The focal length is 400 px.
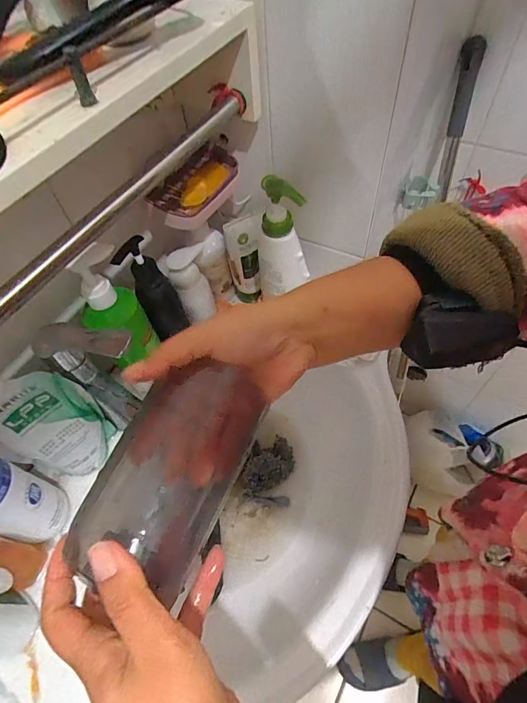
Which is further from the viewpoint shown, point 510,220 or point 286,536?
point 286,536

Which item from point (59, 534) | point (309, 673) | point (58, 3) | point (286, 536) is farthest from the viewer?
point (286, 536)

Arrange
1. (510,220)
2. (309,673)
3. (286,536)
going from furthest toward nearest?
1. (286,536)
2. (309,673)
3. (510,220)

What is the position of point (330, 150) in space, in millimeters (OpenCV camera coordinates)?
(94, -283, 562)

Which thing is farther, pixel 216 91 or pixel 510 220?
pixel 216 91

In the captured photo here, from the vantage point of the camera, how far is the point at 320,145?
1.820 ft

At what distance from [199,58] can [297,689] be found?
22.67 inches

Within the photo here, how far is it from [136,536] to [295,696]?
0.915ft

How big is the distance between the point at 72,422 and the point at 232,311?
0.963 feet

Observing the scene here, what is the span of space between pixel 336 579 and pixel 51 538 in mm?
336

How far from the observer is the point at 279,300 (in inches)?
10.86

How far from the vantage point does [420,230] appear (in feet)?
0.928

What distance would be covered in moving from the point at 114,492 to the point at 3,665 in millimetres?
321

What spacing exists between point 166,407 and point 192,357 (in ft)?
0.164

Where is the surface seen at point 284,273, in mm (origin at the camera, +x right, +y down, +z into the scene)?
(27, -101, 518)

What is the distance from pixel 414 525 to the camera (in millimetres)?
1250

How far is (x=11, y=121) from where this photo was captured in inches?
10.44

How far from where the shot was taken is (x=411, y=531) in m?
1.252

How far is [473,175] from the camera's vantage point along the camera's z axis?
0.692 meters

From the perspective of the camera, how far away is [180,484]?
27.7 centimetres

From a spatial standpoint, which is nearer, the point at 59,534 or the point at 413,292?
the point at 413,292

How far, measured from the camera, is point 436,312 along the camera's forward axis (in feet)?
0.842

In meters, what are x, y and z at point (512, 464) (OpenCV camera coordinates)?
(0.286, 0.130, 0.459)
